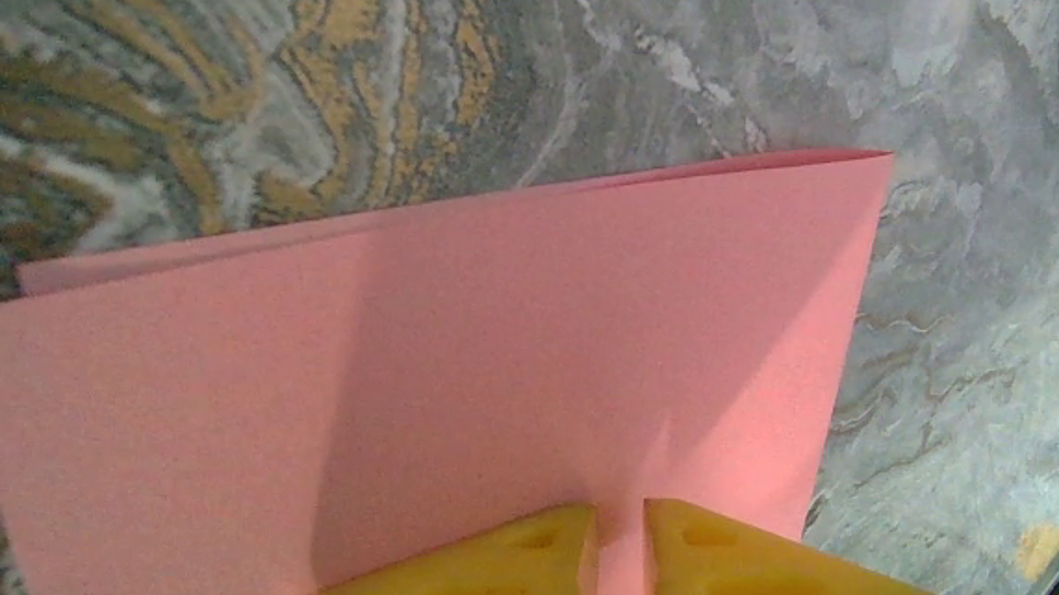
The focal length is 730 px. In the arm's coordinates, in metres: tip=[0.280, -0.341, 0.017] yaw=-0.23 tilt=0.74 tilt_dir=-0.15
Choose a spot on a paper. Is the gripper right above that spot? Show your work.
Paper: pixel (245, 430)
Going straight down, the gripper lands at: (606, 534)
Error right in the picture ≈ -0.038 m
Error up in the picture ≈ 0.034 m
Picture right, in the arm's axes = (cos(yaw), sin(yaw)) = (cos(-0.23), sin(-0.23)) = (0.974, -0.228)
Picture up, in the arm's axes = (-sin(yaw), cos(yaw)) = (0.228, 0.974)
Move = error right * picture right + error up * picture up = -0.038 * (0.974, -0.228) + 0.034 * (0.228, 0.974) = (-0.029, 0.042) m
New position = tip + move = (0.280, -0.341) + (-0.029, 0.042) = (0.251, -0.299) m
Length of the move = sqrt((-0.029)^2 + 0.042^2) = 0.051 m
Lined up (within 0.02 m)? 0.051 >= 0.02, so no
